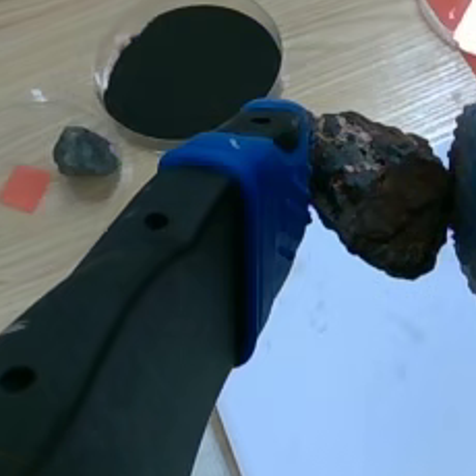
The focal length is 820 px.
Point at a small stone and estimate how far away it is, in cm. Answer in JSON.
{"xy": [83, 154], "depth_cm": 34.9}
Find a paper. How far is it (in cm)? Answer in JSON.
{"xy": [414, 474], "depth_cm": 28.9}
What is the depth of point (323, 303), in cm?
32.5
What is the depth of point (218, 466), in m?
0.292
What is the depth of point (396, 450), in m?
0.294
